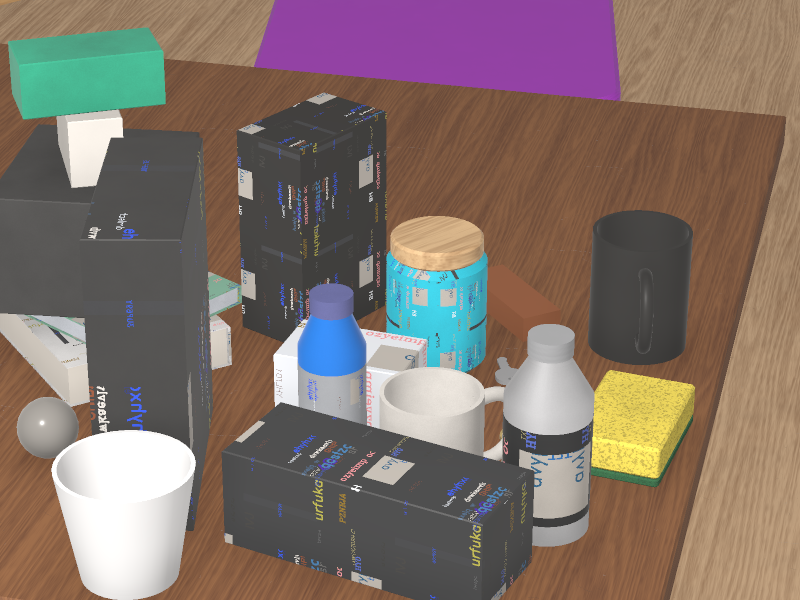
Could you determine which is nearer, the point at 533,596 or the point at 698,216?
the point at 533,596

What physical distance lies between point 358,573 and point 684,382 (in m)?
0.359

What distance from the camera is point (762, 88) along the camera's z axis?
3933mm

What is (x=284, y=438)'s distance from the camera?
147.6 cm

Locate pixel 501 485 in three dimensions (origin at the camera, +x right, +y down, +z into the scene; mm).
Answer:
(64, 116, 1424)

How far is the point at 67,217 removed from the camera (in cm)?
164.0

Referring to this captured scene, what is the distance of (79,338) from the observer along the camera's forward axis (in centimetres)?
167.8

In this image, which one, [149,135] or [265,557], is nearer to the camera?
[265,557]

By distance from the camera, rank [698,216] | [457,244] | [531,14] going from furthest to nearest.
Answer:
[531,14] → [698,216] → [457,244]

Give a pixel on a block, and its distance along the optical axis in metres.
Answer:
(517,303), 1.763 metres

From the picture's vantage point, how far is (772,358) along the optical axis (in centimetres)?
304.5

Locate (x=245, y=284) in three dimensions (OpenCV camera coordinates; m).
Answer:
(-0.119, -0.012, 1.750)

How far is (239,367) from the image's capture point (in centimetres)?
171.1

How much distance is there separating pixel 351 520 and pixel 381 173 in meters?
0.395

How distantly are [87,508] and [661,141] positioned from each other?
2.888 feet

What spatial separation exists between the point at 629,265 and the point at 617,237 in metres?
0.067

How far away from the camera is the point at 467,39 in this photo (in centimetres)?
281.6

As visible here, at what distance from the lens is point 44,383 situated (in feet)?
5.536
